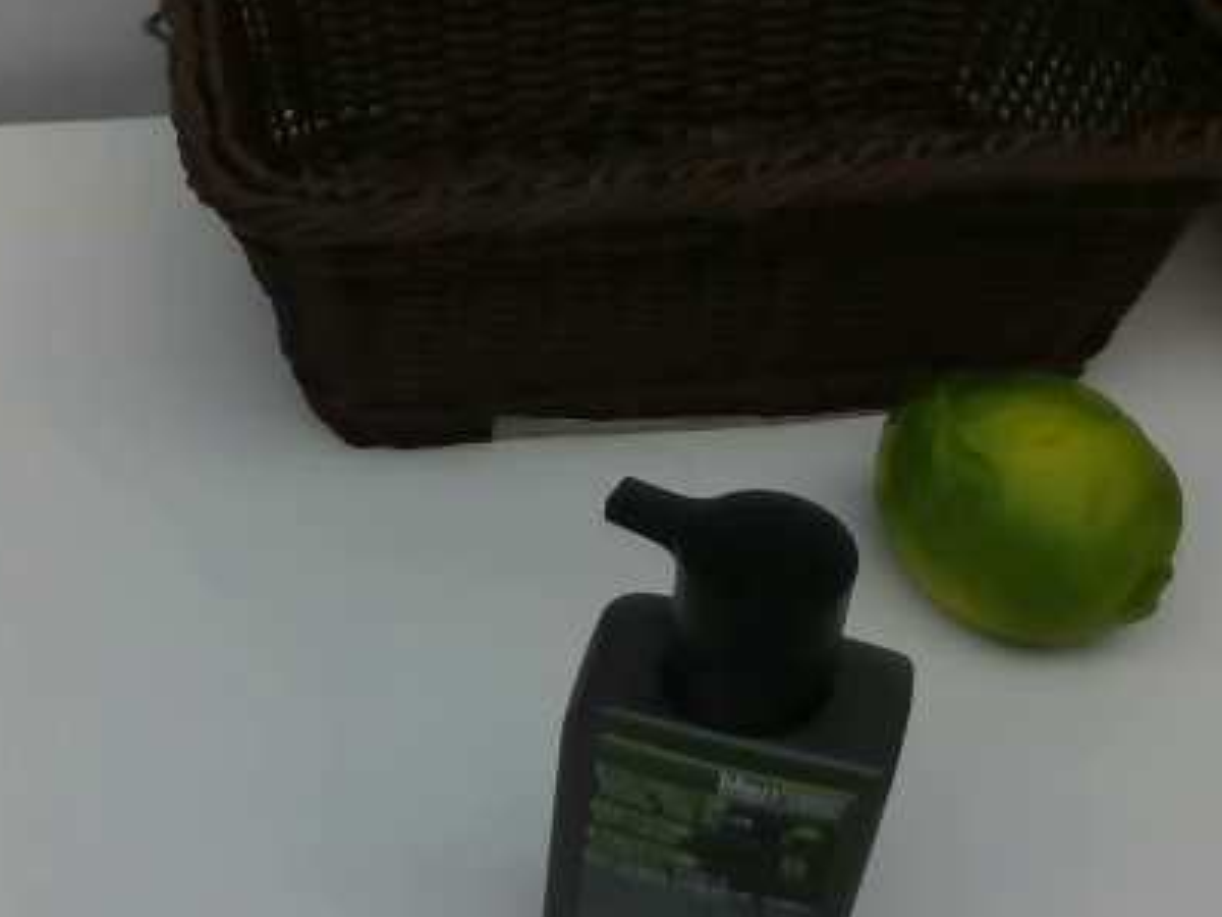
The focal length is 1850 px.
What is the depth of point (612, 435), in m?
0.546
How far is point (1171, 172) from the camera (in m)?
0.473
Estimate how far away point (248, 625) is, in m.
0.495
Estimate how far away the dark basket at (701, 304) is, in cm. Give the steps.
Real size ≈ 26.1 cm
Edges: (209, 206), (1205, 206)
Size in the image = 1205 - 209 = 996 px
Distance = focal length × real size / size in the image = 1850 × 26.1 / 996 = 48.5 cm
